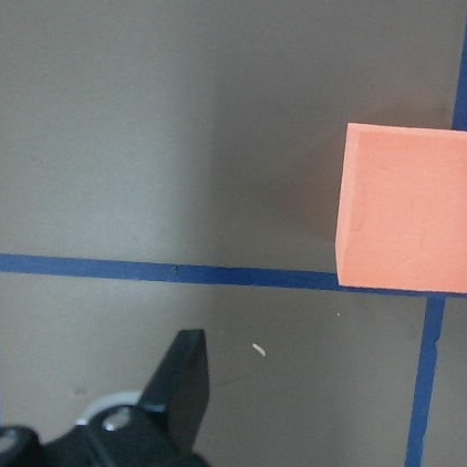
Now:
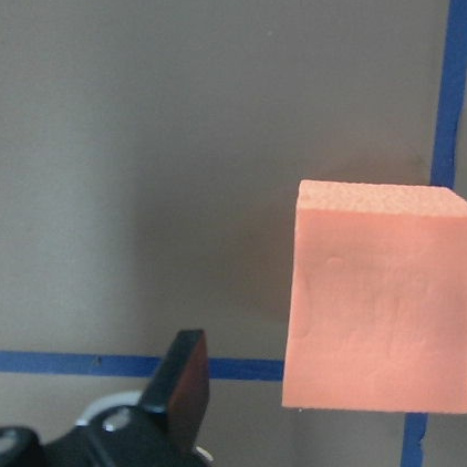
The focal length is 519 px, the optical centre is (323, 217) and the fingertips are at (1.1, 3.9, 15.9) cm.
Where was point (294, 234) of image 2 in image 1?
[344, 161]
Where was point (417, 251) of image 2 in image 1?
[447, 166]
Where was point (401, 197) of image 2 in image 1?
[431, 132]
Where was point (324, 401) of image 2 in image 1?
[371, 281]
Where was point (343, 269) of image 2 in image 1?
[389, 179]
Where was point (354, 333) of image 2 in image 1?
[396, 229]
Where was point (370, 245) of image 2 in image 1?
[410, 160]
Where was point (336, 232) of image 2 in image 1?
[386, 150]
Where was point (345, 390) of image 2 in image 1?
[388, 272]
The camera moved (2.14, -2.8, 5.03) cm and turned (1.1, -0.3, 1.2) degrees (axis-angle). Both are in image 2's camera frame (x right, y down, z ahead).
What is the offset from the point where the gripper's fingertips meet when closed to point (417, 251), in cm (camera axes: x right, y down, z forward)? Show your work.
Same point in image 1: (447, 166)
Lens distortion: small
Corrected for the turn = (447, 166) rotated by (-1.1, 0.3, -1.2) degrees = (449, 173)
Shift in y = 173 - 251 = -78 px
Pixels from centre = 173 - 217 = -44 px
Depth = (focal length × move down - pixels from centre × move ahead) / shift = (519 × (-2.8) - (-44) × 5.03) / (-78) = (-1453.2 - (-221.32)) / (-78) = -1231.88 / (-78) = 15.8 cm
Right of the camera = (x - centre x) × depth / focal length = (417 - 323) × 15.8 / 519 = 2.9 cm
Down from the camera = (y - centre y) × depth / focal length = (251 - 217) × 15.8 / 519 = 1.0 cm
Offset = (right, down, depth) - fingertips = (2.9, 1.0, 15.8) - (1.1, 3.9, 15.9) = (1.8, -2.9, -0.1) cm
Between the fingers? no
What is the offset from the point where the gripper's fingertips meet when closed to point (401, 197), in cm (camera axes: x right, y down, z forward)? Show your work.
Same point in image 1: (431, 132)
Lens distortion: small
Corrected for the turn = (431, 132) rotated by (-1.1, 0.3, -1.2) degrees = (432, 140)
Shift in y = 140 - 197 = -57 px
Pixels from centre = 140 - 217 = -77 px
Depth = (focal length × move down - pixels from centre × move ahead) / shift = (519 × (-2.8) - (-77) × 5.03) / (-57) = (-1453.2 - (-387.31)) / (-57) = -1065.89 / (-57) = 18.7 cm
Right of the camera = (x - centre x) × depth / focal length = (401 - 323) × 18.7 / 519 = 2.8 cm
Down from the camera = (y - centre y) × depth / focal length = (197 - 217) × 18.7 / 519 = -0.7 cm
Offset = (right, down, depth) - fingertips = (2.8, -0.7, 18.7) - (1.1, 3.9, 15.9) = (1.7, -4.6, 2.8) cm
Between the fingers? no
